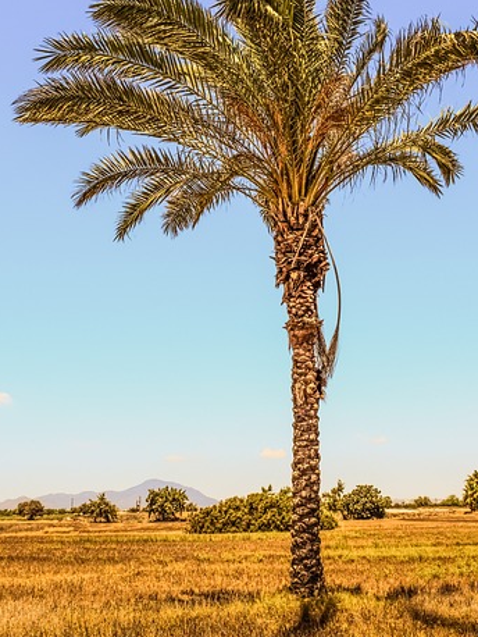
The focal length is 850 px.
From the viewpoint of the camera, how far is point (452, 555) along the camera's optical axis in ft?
88.6

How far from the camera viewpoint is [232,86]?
15740mm

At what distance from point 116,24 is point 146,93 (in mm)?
1401

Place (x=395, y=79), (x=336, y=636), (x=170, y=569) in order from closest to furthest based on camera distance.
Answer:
(x=336, y=636) < (x=395, y=79) < (x=170, y=569)

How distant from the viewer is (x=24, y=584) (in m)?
19.7

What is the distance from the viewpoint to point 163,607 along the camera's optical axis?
15183 mm

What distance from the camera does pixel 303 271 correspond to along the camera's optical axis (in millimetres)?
16438

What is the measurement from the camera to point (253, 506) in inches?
1978

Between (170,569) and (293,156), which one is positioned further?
(170,569)

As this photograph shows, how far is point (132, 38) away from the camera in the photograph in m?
16.5

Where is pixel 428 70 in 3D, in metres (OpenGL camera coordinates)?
(3.47, 4.53, -15.29)

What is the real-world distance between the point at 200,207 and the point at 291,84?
18.7 ft

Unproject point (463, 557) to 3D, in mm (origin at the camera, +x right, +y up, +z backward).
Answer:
(6901, -7312, -26291)

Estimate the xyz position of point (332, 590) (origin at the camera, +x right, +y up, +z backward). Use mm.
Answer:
(1813, -5232, -16585)

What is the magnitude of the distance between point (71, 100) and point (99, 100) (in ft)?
1.75

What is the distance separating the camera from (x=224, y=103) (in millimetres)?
16151

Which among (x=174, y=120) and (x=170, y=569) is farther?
(x=170, y=569)

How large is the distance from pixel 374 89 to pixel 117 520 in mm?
61976

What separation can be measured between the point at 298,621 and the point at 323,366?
536 cm

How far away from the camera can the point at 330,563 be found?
2462 centimetres

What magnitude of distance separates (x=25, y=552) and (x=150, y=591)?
15.9 meters

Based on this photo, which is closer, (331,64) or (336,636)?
(336,636)

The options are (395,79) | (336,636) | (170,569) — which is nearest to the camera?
(336,636)
